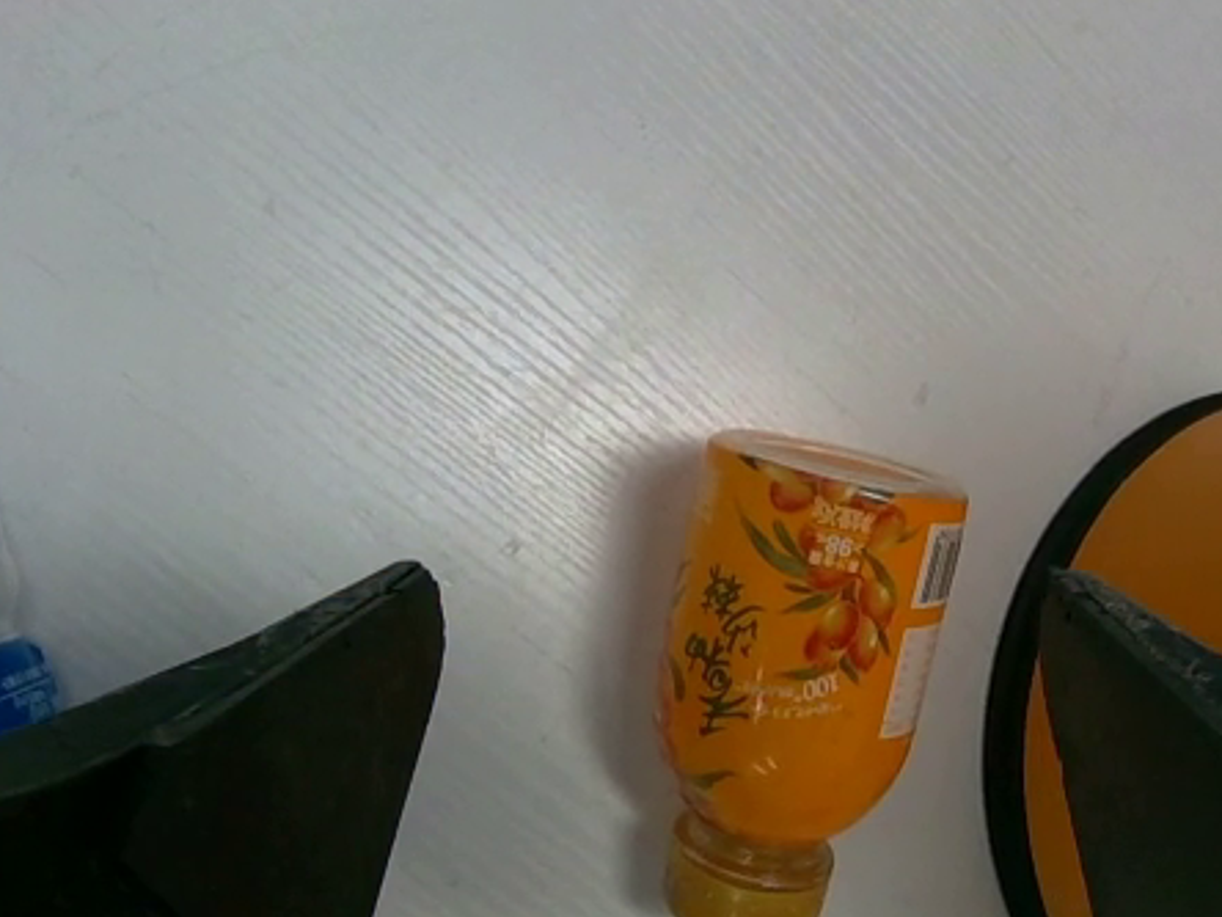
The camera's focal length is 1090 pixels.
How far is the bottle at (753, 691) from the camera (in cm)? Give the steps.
True span: about 5.8 cm
Edge pixels: (662, 672), (915, 725)
Span in pixels = sqrt((915 - 662)^2 + (725 - 672)^2) = 258 px
Depth = focal length * true span / span in pixels = 1090 * 5.8 / 258 = 24.5 cm
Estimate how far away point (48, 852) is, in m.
0.07
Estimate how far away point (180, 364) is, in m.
0.24
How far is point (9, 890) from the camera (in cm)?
6.7
